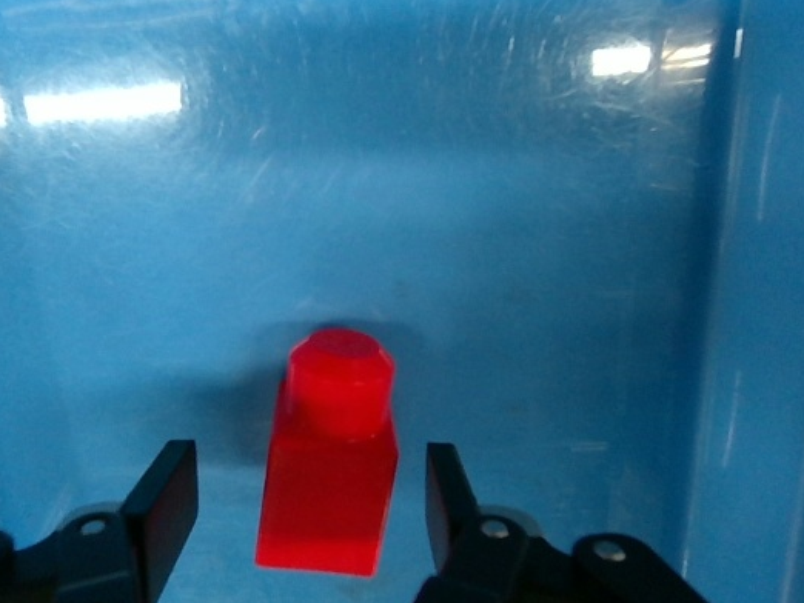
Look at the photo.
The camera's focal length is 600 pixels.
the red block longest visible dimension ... 6 centimetres
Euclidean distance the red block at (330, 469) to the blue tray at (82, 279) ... 8 centimetres
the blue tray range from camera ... 16 centimetres
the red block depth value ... 14 centimetres
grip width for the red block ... 3 centimetres
